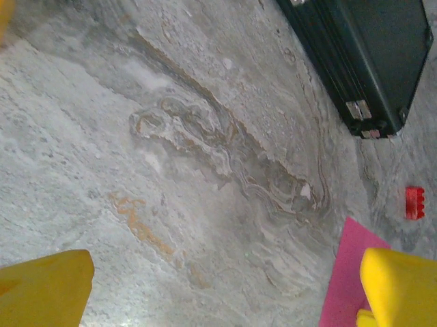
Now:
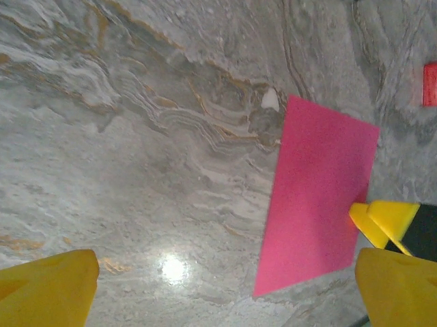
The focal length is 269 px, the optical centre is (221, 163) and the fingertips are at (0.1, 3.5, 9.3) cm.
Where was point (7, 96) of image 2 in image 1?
[186, 161]
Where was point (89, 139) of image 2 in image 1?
[212, 193]
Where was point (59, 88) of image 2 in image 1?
[207, 161]
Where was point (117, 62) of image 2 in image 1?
[235, 153]
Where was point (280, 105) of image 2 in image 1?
[311, 196]
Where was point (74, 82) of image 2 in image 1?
[214, 159]
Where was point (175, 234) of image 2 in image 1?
[238, 269]
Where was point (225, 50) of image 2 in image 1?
[286, 156]
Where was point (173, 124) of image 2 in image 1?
[252, 194]
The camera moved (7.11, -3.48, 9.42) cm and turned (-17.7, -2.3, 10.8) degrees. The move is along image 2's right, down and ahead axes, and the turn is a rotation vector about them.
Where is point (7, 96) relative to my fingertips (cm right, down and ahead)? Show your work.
In image 1: (186, 161)
Lens distortion: small
Corrected for the turn = (186, 161) rotated by (17.7, 2.3, -10.8) degrees = (188, 82)
Shift in x = 188 - 7 = 181 px
Pixels from centre = 188 - 221 = -33 px
Depth = (focal length * move right - pixels from centre * move ahead) / shift = (269 * 7.11 - (-33) * 9.42) / 181 = (1912.59 - (-310.86)) / 181 = 2223.45 / 181 = 12.3 cm
Right of the camera: about -10.0 cm
Down from the camera: about -3.1 cm
Offset = (right, down, depth) - fingertips = (-10.0, -3.1, 12.3) - (0.1, 3.5, 9.3) = (-10.1, -6.6, 3.0) cm
Between the fingers? no
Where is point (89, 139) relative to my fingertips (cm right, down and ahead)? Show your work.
In image 1: (212, 193)
Lens distortion: small
Corrected for the turn = (212, 193) rotated by (17.7, 2.3, -10.8) degrees = (221, 110)
Shift in x = 221 - 89 = 132 px
Pixels from centre = 221 - 221 = 0 px
Depth = (focal length * move right - pixels from centre * move ahead) / shift = (269 * 7.11 - 0 * 9.42) / 132 = (1912.59 - 0) / 132 = 1912.59 / 132 = 14.5 cm
Right of the camera = (x - centre x) * depth / focal length = (89 - 221) * 14.5 / 269 = -7.1 cm
Down from the camera = (y - centre y) * depth / focal length = (139 - 163) * 14.5 / 269 = -1.3 cm
Offset = (right, down, depth) - fingertips = (-7.1, -1.3, 14.5) - (0.1, 3.5, 9.3) = (-7.2, -4.8, 5.2) cm
Between the fingers? no
